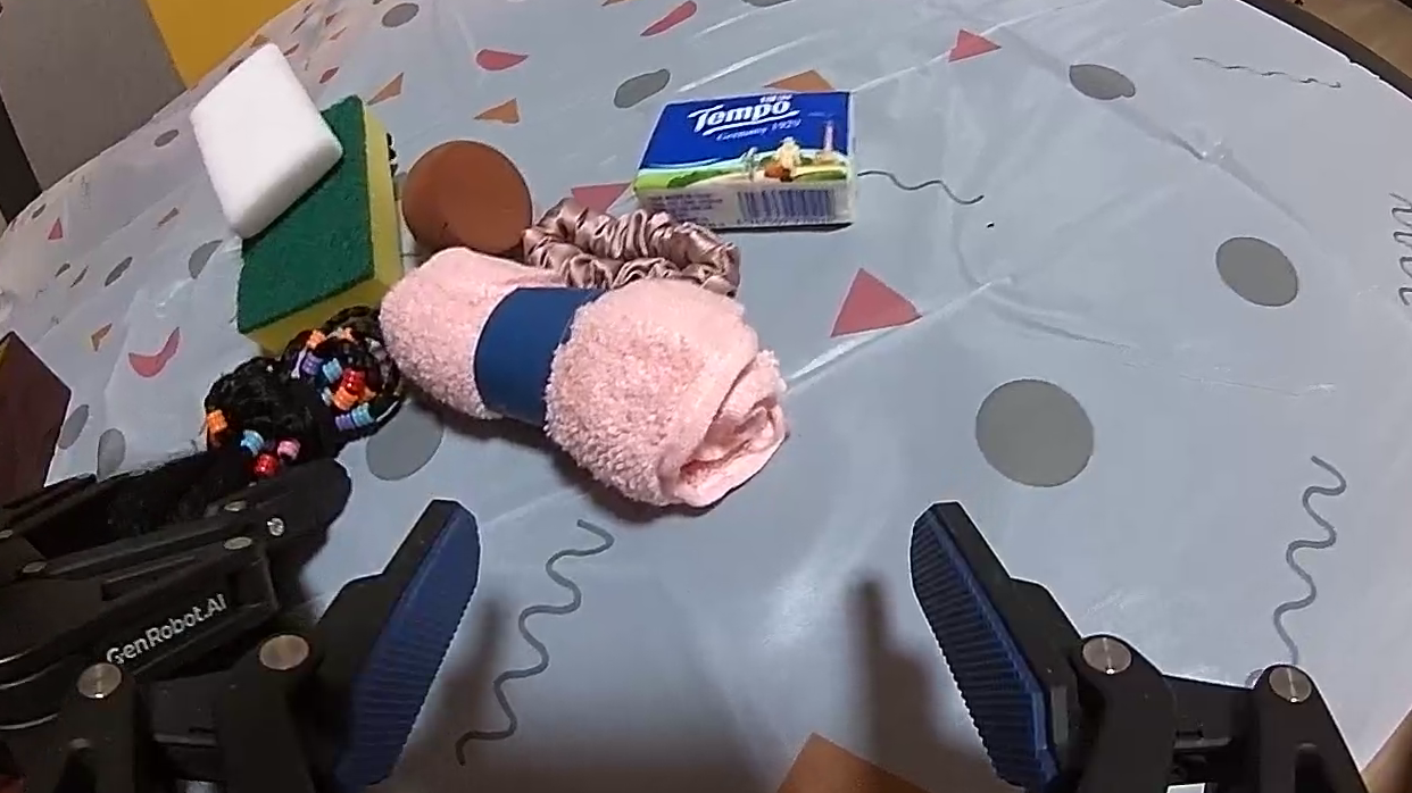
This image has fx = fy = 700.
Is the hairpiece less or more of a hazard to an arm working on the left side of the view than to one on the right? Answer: more
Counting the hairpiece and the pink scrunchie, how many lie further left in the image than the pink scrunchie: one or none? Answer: one
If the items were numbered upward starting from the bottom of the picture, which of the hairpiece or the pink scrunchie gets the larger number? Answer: the pink scrunchie
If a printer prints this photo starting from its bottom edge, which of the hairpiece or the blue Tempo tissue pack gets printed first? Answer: the hairpiece
